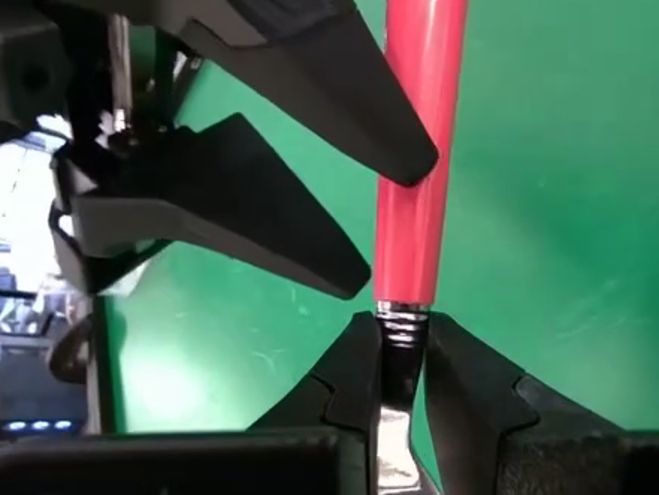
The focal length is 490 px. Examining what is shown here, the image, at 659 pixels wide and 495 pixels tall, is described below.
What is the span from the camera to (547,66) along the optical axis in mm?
212

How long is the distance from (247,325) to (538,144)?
0.239 meters

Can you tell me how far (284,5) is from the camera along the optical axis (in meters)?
0.087

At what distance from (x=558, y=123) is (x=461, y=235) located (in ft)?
0.213

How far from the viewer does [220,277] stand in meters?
0.406

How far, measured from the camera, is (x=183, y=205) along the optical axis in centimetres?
12.8

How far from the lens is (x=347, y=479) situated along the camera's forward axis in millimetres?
46

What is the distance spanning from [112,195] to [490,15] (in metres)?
0.208

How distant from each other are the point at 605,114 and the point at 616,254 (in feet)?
0.190

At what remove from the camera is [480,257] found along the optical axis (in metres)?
0.217

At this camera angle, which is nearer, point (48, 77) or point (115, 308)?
point (48, 77)

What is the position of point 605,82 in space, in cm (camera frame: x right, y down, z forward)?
(11.2, -6.7, 18.9)

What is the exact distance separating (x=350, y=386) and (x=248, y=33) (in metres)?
0.062

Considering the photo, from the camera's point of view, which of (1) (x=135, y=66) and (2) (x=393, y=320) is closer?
(2) (x=393, y=320)

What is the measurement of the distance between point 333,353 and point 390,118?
0.044 m

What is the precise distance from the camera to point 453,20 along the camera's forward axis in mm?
95

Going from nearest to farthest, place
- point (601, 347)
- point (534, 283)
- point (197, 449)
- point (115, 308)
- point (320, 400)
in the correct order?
point (197, 449) < point (320, 400) < point (601, 347) < point (534, 283) < point (115, 308)

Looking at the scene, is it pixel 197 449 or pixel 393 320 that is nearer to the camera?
pixel 197 449

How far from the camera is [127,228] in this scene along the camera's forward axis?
13.7cm

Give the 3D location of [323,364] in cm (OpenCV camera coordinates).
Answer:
(-0.1, 1.9, 7.9)

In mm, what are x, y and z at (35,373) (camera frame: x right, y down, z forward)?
(-1961, 841, 3317)

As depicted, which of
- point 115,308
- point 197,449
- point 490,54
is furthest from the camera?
point 115,308

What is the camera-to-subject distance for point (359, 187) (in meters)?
0.293
